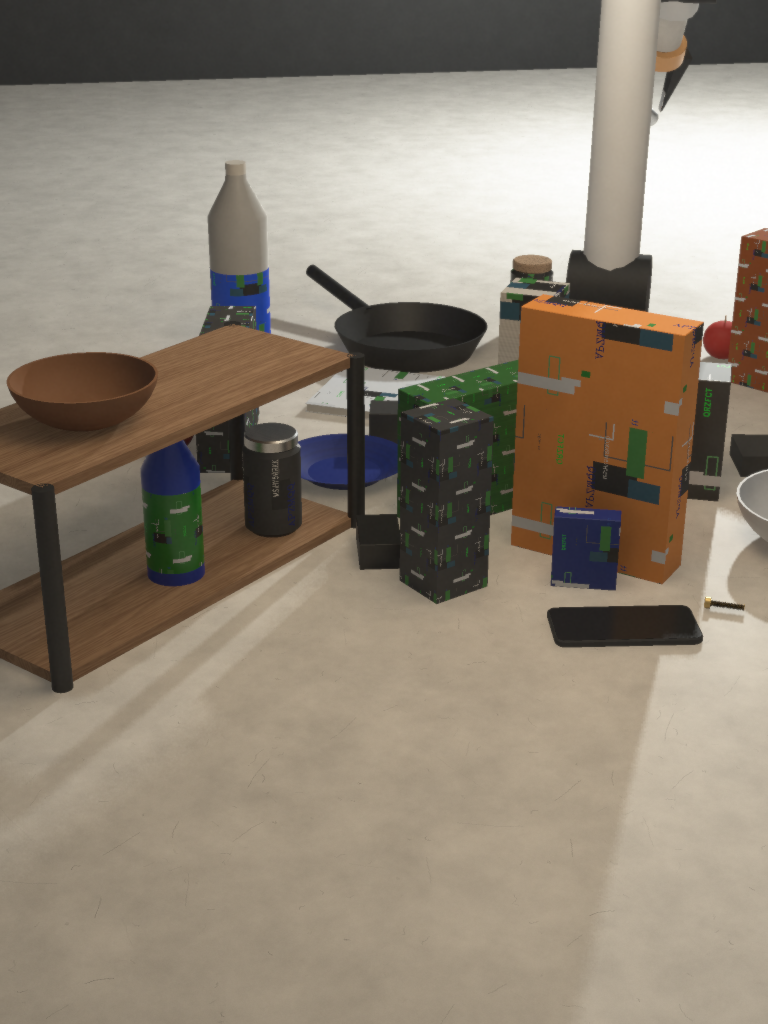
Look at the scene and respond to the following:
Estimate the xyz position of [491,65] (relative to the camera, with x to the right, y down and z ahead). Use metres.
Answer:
(0.345, -1.431, 4.888)

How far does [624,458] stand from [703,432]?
24.1 centimetres

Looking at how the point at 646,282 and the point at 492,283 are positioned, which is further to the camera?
the point at 492,283

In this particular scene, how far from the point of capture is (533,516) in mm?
1750

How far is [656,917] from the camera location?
1.189 m

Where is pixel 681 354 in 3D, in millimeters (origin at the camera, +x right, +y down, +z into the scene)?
(308, -163, 1580)

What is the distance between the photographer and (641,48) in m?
2.051

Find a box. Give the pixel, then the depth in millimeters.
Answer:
[585, 548], 1663 millimeters

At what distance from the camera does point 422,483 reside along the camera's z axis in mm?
1614

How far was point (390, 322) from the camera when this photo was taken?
2482mm

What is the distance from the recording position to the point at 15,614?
63.09 inches

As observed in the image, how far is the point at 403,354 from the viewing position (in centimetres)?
228.5

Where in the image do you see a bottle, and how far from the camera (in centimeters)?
(239, 246), 222.3 centimeters

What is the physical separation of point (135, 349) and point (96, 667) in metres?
0.982

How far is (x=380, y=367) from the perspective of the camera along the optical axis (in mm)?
2323

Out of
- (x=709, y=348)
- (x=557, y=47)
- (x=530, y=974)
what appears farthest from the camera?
(x=557, y=47)

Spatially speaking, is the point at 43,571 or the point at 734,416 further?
the point at 734,416

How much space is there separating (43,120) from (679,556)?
2924 mm

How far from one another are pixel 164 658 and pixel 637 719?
1.561ft
